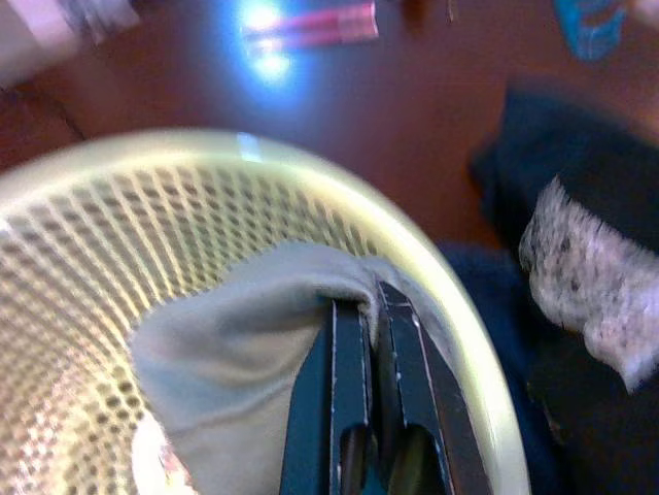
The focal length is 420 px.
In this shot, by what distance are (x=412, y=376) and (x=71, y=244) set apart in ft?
0.663

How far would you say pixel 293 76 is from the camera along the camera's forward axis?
418 mm

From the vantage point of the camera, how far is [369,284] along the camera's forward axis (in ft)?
0.310

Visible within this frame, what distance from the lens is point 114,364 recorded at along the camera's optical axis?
25.1 centimetres

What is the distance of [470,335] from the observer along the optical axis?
0.470 ft

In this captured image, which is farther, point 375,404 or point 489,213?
point 489,213

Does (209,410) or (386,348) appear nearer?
(386,348)

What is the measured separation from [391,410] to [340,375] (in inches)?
0.41

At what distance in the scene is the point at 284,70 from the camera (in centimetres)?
42.4

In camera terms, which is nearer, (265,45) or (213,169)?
(213,169)

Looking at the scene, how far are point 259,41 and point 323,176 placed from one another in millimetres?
325

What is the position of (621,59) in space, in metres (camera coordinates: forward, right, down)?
(0.373, 0.260, -0.164)

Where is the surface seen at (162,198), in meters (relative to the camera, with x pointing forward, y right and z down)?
(0.213, -0.085, -0.023)

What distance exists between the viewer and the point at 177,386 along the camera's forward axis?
118mm

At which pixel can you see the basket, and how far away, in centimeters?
(123,207), 21.2 centimeters

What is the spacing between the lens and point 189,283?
0.254 metres

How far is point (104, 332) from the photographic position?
24.7 centimetres

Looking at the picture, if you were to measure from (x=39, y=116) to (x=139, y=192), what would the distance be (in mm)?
318
